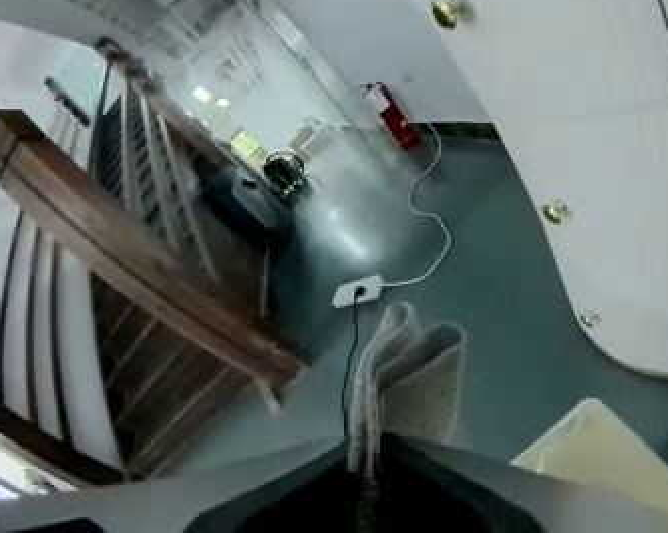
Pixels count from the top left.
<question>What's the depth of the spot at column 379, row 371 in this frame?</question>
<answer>Looks like 11 cm.</answer>
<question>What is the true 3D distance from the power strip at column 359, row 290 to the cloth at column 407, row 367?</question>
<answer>Straight line: 101 cm.</answer>
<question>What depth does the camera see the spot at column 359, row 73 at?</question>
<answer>The spot at column 359, row 73 sits about 185 cm away.</answer>
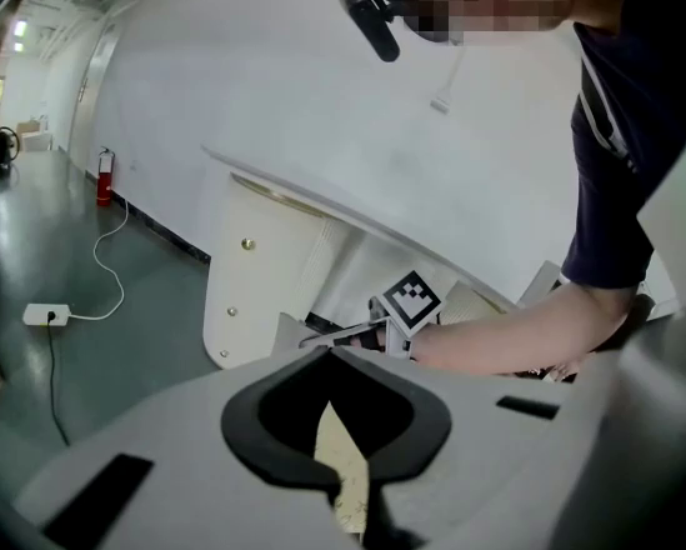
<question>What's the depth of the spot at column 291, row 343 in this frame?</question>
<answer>Looks like 26 cm.</answer>
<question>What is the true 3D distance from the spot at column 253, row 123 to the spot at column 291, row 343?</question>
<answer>Straight line: 100 cm.</answer>
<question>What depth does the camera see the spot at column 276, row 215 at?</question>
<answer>The spot at column 276, row 215 sits about 37 cm away.</answer>
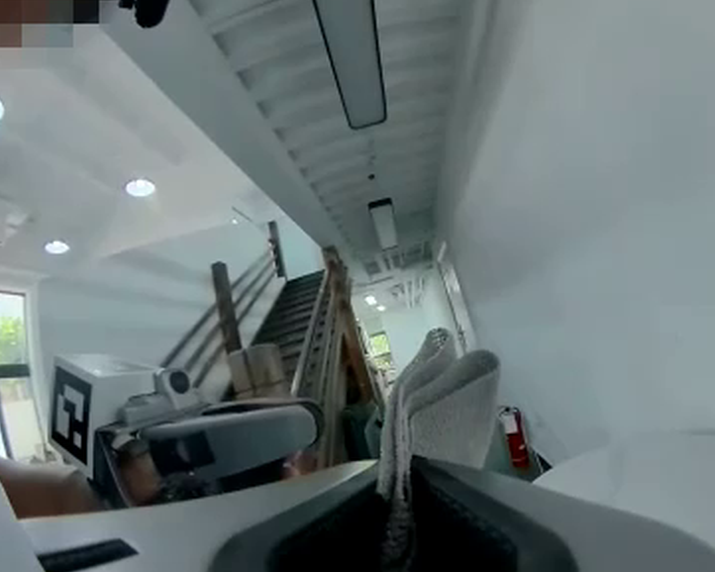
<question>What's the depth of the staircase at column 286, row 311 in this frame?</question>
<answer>Looks like 413 cm.</answer>
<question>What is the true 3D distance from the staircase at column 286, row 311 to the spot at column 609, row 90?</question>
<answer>Straight line: 405 cm.</answer>
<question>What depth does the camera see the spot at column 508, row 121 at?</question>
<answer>The spot at column 508, row 121 sits about 109 cm away.</answer>
